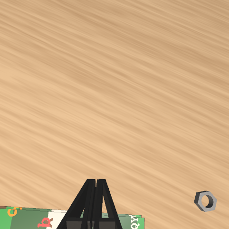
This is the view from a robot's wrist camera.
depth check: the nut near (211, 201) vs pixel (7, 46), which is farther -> pixel (7, 46)
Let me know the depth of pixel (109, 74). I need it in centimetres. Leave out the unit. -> 18.9
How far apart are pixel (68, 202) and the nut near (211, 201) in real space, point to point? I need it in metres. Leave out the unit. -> 0.104
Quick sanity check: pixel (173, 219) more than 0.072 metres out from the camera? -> Yes.
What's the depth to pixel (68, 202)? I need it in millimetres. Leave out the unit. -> 158
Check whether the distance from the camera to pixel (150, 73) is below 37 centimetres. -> Yes.
